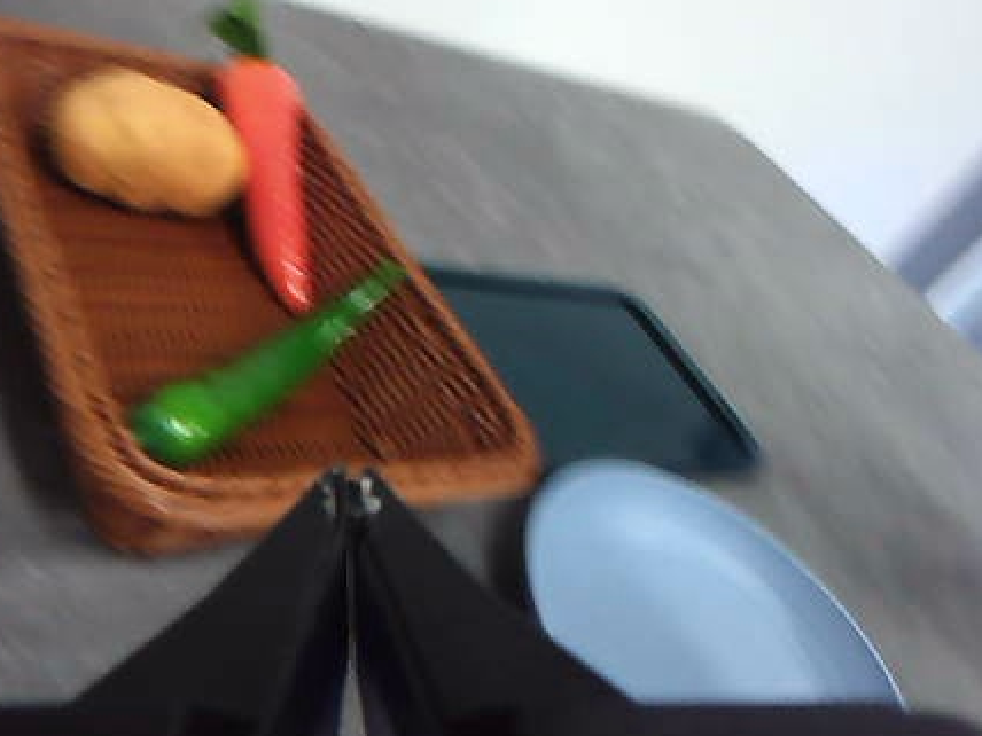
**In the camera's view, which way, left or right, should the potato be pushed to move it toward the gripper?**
right

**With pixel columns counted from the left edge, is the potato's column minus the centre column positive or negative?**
negative

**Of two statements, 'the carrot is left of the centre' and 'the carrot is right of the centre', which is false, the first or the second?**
the second

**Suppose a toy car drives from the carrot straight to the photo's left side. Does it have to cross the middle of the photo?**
no

